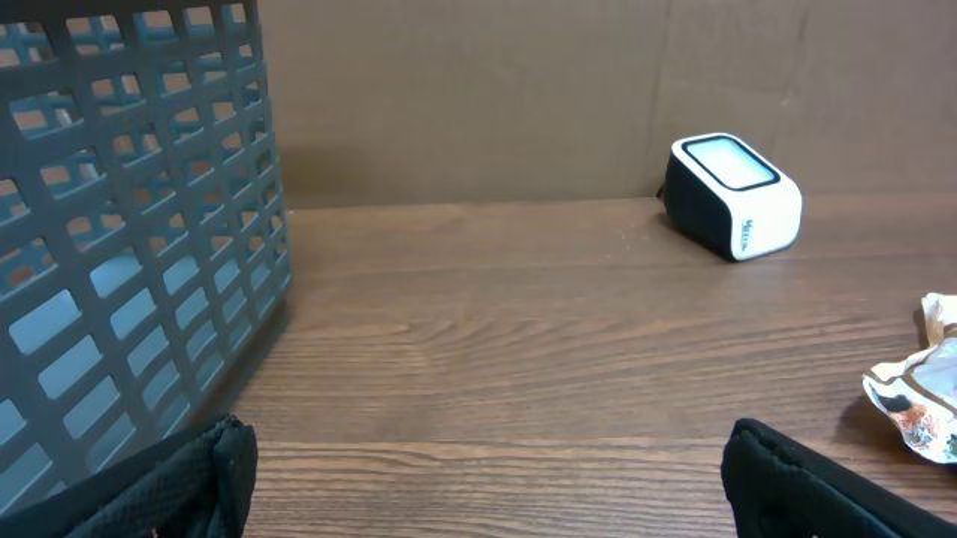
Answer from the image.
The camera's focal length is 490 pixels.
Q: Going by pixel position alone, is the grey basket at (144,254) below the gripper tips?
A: No
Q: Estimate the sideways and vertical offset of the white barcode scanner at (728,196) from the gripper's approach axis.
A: 9.1 in to the right; 2.5 in down
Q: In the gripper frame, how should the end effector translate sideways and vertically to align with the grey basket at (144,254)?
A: 6.2 in to the left; 0.8 in down
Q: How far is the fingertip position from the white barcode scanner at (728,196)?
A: Approx. 17.2 in
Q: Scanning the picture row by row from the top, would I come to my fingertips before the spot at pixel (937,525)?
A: Yes
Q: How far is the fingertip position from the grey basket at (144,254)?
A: Approx. 8.3 in
